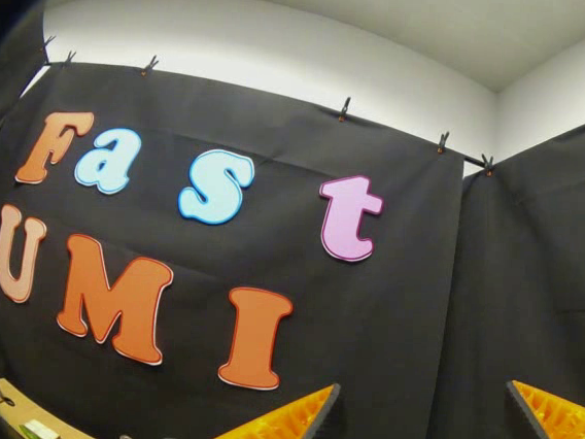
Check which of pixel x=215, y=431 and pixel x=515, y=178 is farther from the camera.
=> Depth comparison of pixel x=215, y=431 and pixel x=515, y=178: the farther is pixel x=515, y=178.
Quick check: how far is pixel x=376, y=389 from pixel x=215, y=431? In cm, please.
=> Between pixel x=376, y=389 and pixel x=215, y=431, the distance is 47.1 centimetres.
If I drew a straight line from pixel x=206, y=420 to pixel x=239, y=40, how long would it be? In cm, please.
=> Between pixel x=206, y=420 and pixel x=239, y=40, the distance is 250.6 centimetres.
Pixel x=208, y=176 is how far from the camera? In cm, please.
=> Pixel x=208, y=176 sits 95.7 centimetres from the camera.
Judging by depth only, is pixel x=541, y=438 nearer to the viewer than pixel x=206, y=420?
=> Yep
